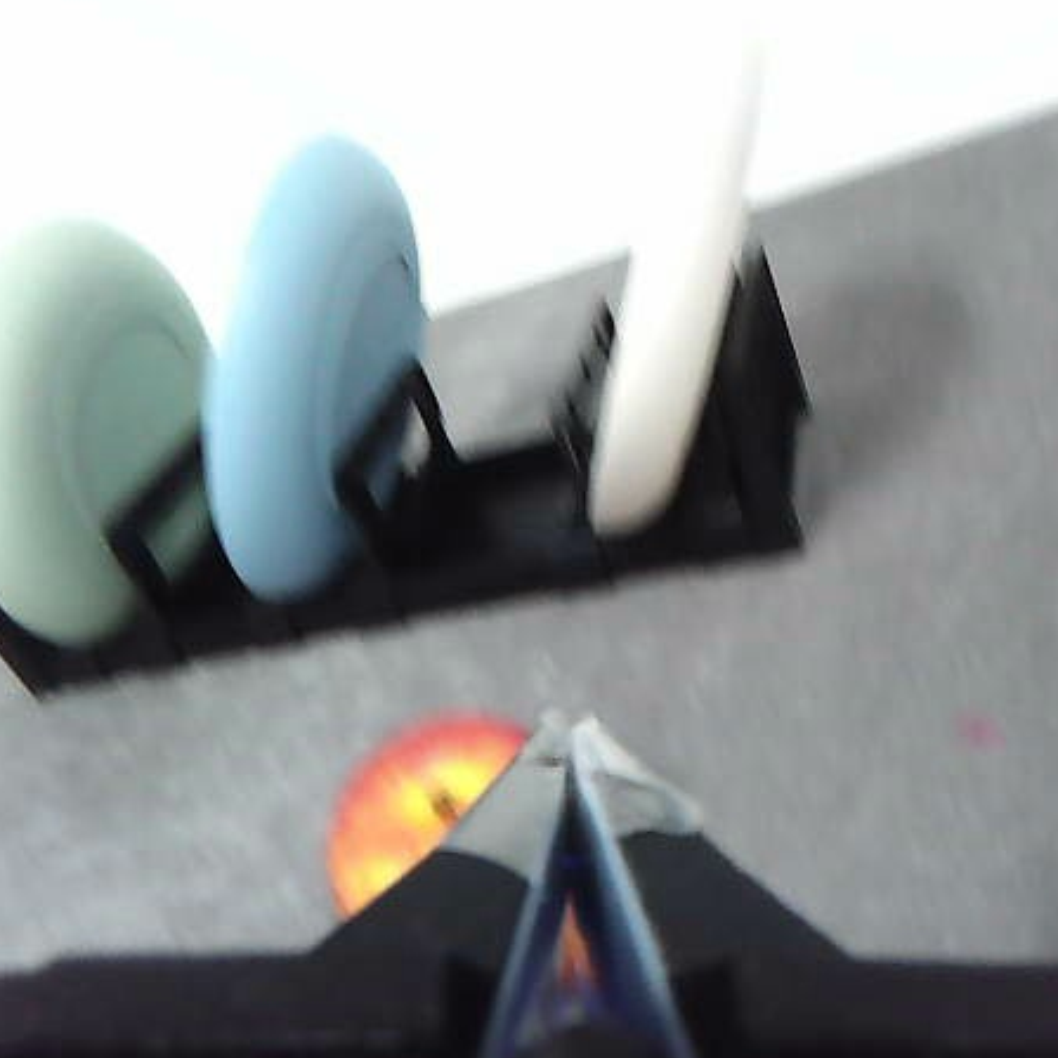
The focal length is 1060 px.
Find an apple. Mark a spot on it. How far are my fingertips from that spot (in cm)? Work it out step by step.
Where the fingertips would meet: at (570, 750), depth ~ 13.4 cm
Apple: at (405, 799), depth ~ 27.8 cm
Ahead = object depth - fingertip depth = 27.8 - 13.4 = 14.4 cm
Right of the fingertips ~ -4.3 cm
Down from the fingertips ~ 4.1 cm
Total distance = sqrt(ahead**2 + right**2 + down**2) = sqrt(14.4**2 + (-4.3)**2 + 4.1**2) = 15.6 cm
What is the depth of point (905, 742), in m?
0.312
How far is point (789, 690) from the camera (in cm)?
34.7
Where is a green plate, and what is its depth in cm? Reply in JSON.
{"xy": [74, 423], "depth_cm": 45.5}
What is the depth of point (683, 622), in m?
0.398
